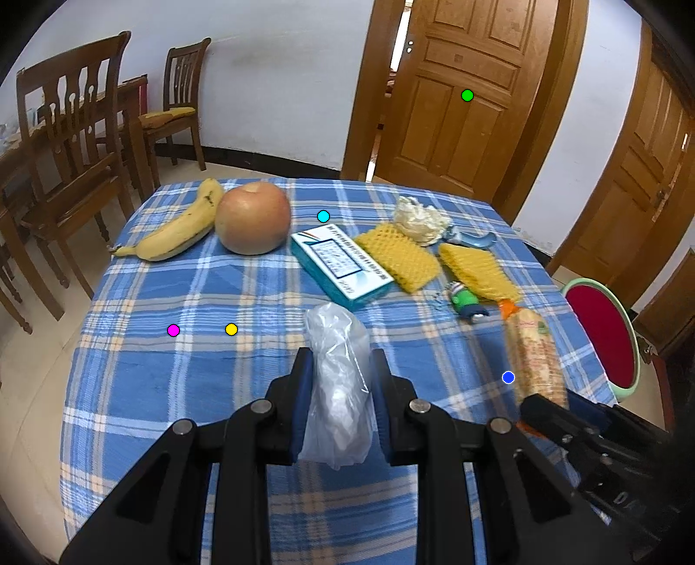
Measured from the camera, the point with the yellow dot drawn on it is 18.6 centimeters away.
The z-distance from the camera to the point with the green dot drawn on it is 107.5 centimeters.
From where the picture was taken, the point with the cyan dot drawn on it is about 30.6 centimeters away.
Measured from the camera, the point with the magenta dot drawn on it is 17.4 centimeters away.
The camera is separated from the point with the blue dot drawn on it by 19.4 centimeters.
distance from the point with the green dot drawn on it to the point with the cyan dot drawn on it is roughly 142.5 centimeters
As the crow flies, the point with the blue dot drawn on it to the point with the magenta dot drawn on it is 28.1 centimeters.
